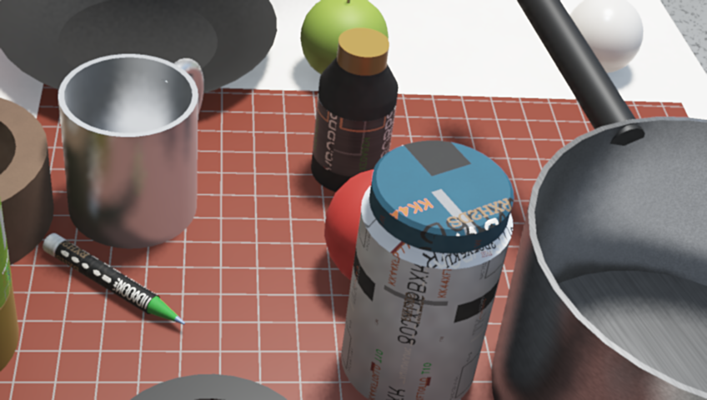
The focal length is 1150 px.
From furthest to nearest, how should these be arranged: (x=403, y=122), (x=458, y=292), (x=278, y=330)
(x=403, y=122)
(x=278, y=330)
(x=458, y=292)

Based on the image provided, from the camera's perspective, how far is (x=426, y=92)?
0.808 meters

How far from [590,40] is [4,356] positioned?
45.5 centimetres

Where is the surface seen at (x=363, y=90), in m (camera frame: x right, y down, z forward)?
(0.006, -0.064, 0.669)

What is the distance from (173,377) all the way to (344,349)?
0.090 meters

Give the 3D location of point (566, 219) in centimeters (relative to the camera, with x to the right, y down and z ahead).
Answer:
(11.7, 1.1, 63.0)

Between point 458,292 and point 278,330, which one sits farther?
point 278,330

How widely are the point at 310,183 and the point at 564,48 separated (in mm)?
181

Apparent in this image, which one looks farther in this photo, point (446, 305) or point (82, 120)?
point (82, 120)

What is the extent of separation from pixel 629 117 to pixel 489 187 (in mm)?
121

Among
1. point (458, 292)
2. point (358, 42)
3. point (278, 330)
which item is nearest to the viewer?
point (458, 292)

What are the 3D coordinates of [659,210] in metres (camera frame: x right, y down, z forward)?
(0.174, 0.006, 0.654)

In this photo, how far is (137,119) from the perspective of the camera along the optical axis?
0.691m

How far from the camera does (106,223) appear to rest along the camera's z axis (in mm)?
650

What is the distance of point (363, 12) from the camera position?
772mm

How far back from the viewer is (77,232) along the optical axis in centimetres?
66.8

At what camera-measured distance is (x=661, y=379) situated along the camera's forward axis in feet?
1.558

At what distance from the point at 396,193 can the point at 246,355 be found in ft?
0.478

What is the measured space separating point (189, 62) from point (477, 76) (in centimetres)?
23.6

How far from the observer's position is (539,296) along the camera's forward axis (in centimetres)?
52.3

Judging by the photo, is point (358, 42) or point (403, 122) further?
point (403, 122)

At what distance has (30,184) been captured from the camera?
24.66 inches

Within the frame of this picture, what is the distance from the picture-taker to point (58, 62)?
77.6 cm
